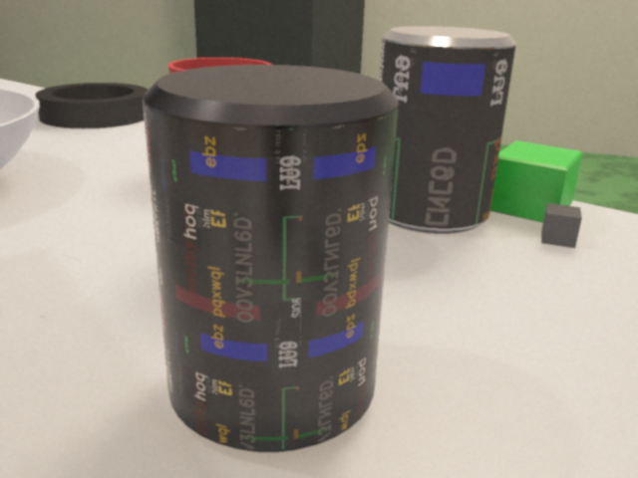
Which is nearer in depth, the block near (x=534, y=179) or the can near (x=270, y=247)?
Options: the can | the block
the can
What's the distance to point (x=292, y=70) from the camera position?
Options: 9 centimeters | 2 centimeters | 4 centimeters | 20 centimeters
20 centimeters
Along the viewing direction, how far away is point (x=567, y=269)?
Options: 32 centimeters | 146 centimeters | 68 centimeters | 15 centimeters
32 centimeters
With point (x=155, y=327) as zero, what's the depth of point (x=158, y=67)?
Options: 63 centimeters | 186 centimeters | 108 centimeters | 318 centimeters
318 centimeters
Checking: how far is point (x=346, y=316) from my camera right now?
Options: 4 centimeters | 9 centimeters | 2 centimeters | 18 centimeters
18 centimeters
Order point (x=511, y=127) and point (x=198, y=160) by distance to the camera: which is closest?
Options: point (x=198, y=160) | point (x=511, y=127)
point (x=198, y=160)
